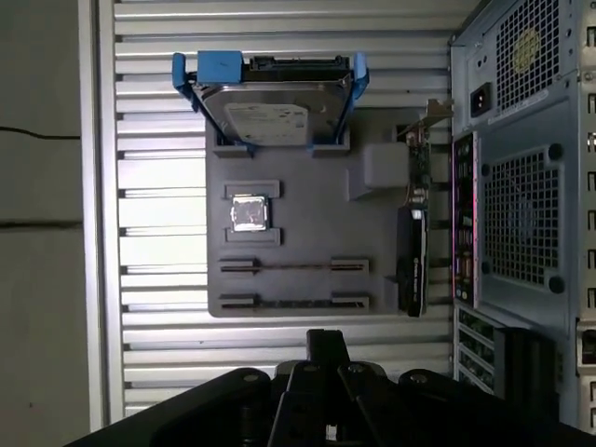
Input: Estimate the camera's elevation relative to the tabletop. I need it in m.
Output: 0.377 m
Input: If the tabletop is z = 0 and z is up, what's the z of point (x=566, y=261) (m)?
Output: 0.161 m
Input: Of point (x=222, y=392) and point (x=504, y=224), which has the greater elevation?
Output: Point (x=222, y=392)
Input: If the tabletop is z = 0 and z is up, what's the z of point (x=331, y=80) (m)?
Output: 0.154 m
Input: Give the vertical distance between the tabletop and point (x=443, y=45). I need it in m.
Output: 0.000 m
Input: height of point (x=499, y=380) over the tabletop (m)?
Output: 0.127 m
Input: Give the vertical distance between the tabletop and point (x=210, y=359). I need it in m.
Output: 0.000 m
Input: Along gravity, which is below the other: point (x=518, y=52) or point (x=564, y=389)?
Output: Point (x=518, y=52)
